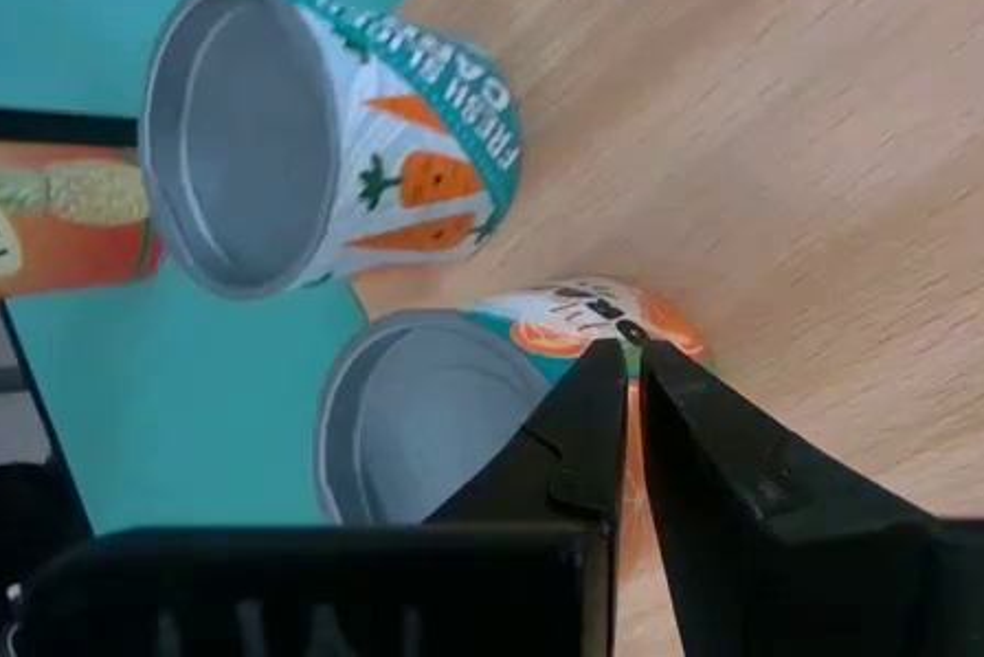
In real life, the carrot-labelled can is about eight centimetres long.
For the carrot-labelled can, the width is six centimetres.
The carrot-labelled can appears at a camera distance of fourteen centimetres.
